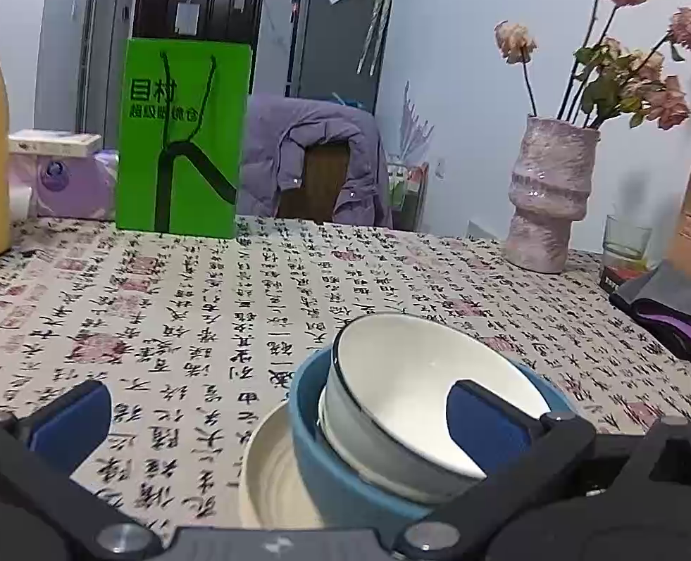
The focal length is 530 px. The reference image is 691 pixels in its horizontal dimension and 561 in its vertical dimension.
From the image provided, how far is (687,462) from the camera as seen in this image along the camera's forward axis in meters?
0.08

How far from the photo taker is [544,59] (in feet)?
4.54

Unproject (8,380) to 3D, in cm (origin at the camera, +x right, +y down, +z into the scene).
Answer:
(-24.5, 7.8, 32.7)

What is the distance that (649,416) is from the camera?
43.0cm

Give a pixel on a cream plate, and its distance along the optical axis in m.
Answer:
[269, 484], 0.270 m

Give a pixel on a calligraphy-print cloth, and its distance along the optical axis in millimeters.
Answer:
[170,322], 468 millimeters

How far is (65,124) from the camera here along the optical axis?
2.99 meters

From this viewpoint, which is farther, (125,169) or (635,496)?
(125,169)

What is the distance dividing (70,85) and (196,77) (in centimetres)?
297.8

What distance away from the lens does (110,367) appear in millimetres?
377

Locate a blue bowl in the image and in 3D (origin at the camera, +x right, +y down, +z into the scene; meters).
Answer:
(353, 484), at (0.005, 0.075, 0.184)

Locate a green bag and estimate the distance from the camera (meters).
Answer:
[181,139], 0.669 meters

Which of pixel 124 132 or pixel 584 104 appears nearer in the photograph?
pixel 124 132

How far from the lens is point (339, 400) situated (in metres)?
0.21

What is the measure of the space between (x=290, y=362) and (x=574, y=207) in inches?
21.68

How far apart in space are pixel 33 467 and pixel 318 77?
3.28 metres

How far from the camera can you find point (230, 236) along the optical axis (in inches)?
28.59

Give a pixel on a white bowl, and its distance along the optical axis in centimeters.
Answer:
[424, 407], 25.9 centimeters

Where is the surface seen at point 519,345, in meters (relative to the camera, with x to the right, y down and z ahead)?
(0.188, 0.070, 0.544)

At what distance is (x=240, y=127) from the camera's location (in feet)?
2.24

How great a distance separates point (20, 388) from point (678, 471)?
386 millimetres

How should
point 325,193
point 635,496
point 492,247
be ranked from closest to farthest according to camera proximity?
point 635,496 < point 492,247 < point 325,193
